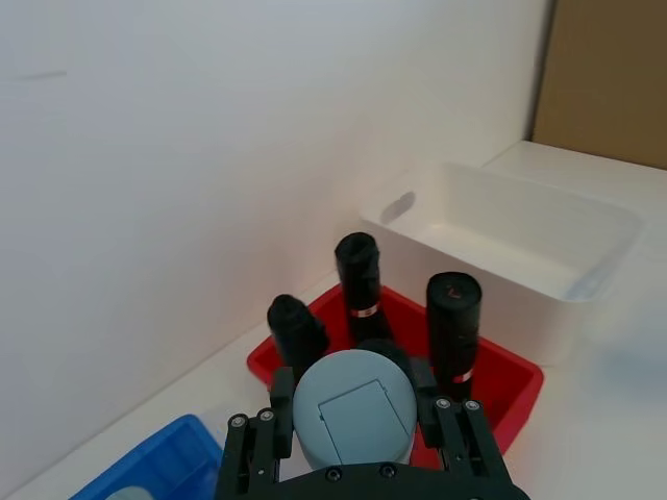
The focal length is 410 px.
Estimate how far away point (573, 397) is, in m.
0.419
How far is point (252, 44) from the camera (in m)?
0.410
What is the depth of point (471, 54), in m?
0.676
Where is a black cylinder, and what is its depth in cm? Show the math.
Pixel: (452, 292)
Endpoints: (428, 334), (478, 338)
Size in pixels = √((478 − 428)² + (338 − 334)²) = 50 px
Actual size ≈ 4.1 cm
Depth = focal length × actual size / size in pixels = 410 × 4.1 / 50 = 33.6 cm
